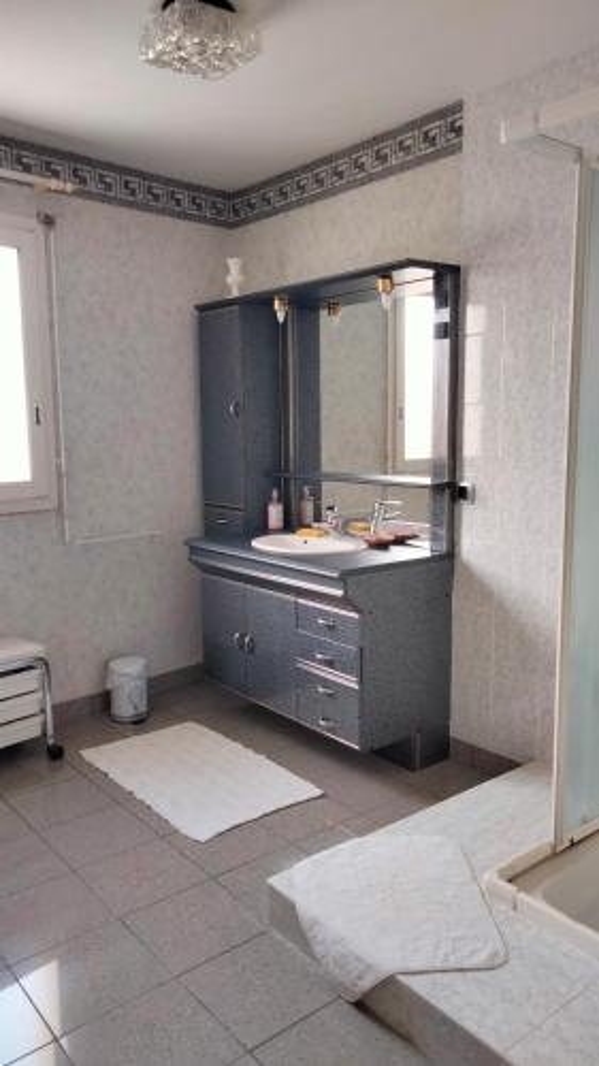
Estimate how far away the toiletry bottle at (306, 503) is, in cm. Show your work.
Endpoints: (306, 485), (306, 527)
True size ≈ 18.8 cm
Apparent size = 527 − 485 = 42 px
Focal length ≈ 780 px
Depth = focal length × true size / apparent size = 780 × 18.8 / 42 = 349.1 cm
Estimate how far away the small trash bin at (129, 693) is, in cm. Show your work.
Endpoints: (127, 655), (127, 724)
True size ≈ 30.0 cm
Apparent size = 724 − 655 = 69 px
Depth = focal length × true size / apparent size = 780 × 30.0 / 69 = 339.1 cm
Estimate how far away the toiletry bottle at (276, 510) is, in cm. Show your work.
Endpoints: (275, 487), (275, 532)
True size ≈ 20.5 cm
Apparent size = 532 − 487 = 45 px
Depth = focal length × true size / apparent size = 780 × 20.5 / 45 = 355.3 cm
